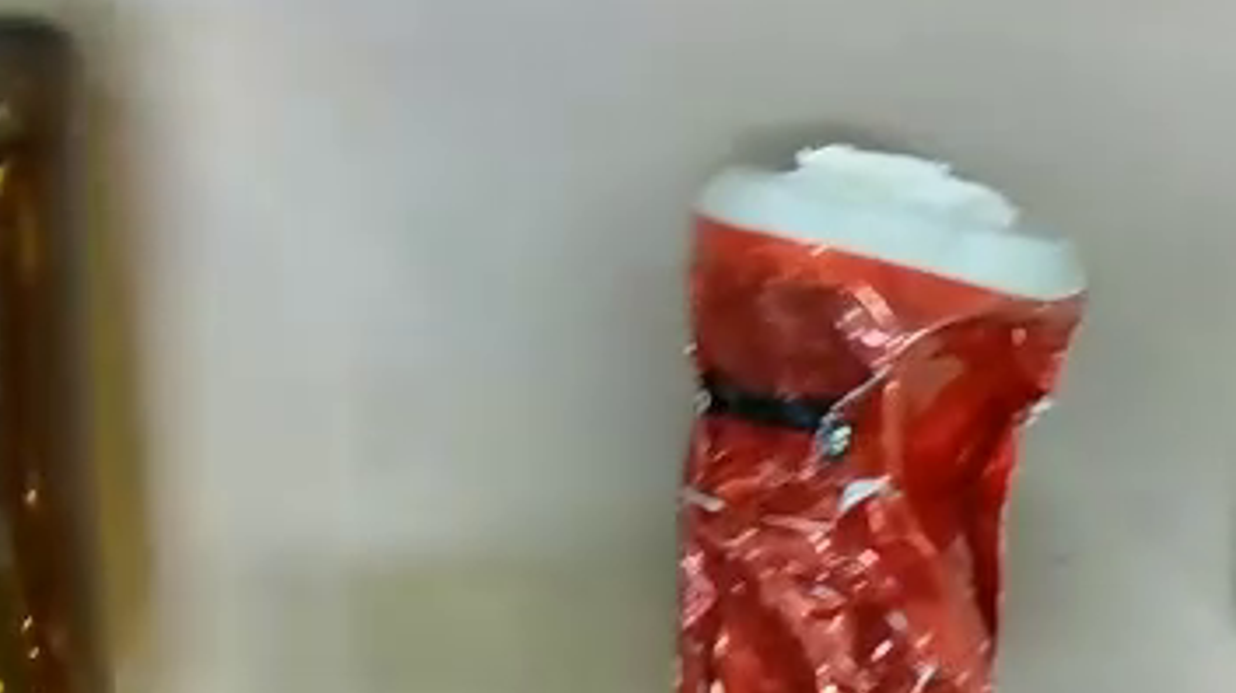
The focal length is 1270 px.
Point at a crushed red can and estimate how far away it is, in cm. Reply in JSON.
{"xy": [880, 327], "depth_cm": 14.7}
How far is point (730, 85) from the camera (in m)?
0.181
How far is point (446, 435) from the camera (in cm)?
18.9
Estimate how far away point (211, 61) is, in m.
0.173
